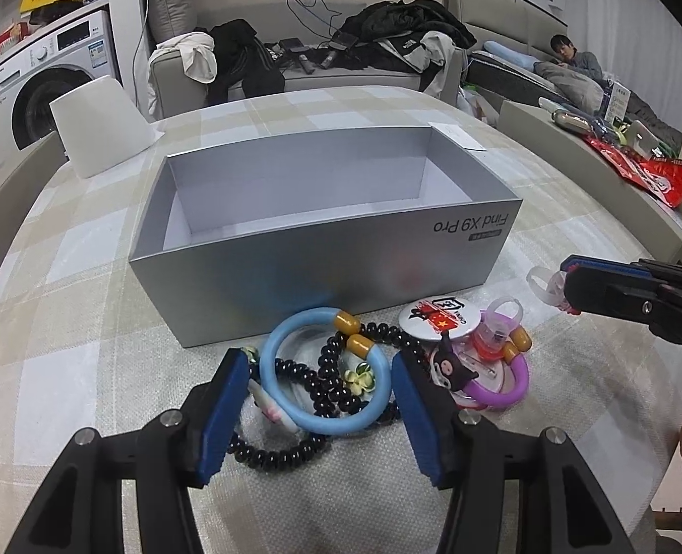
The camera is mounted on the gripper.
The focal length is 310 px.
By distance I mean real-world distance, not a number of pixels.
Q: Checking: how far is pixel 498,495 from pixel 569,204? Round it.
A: 34 cm
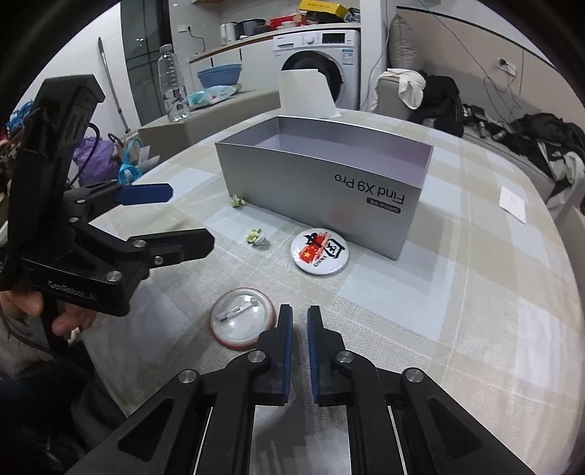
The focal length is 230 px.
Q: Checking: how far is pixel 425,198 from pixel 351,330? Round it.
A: 17 cm
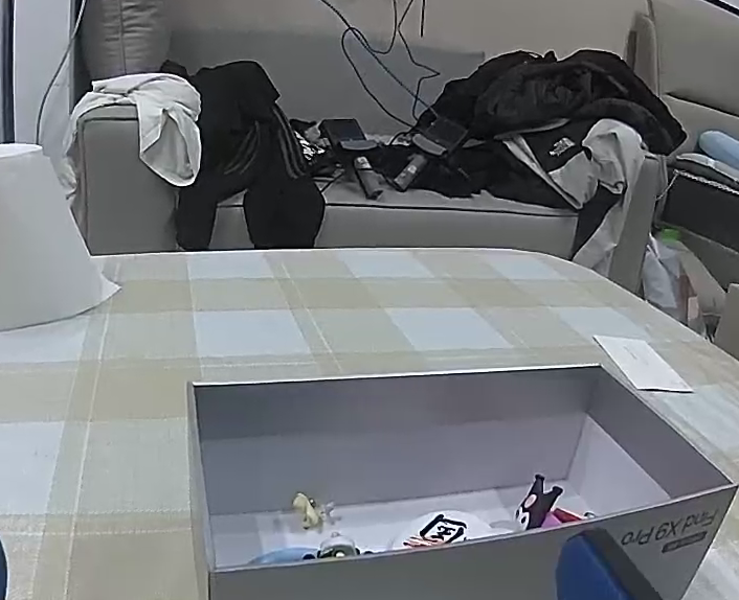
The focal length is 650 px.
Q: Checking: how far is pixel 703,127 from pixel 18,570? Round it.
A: 252 cm
